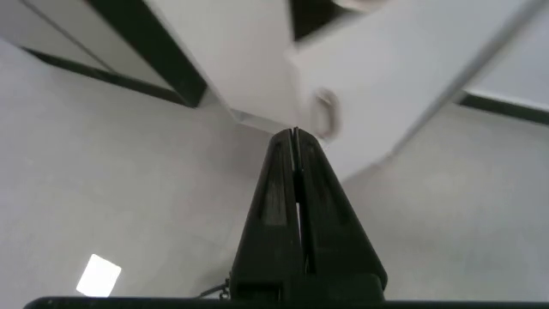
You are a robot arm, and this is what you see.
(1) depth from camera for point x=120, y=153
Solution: 118.2 cm
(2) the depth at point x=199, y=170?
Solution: 107.8 cm
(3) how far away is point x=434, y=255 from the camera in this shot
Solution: 84.1 cm
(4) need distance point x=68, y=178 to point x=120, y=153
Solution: 28.0 cm
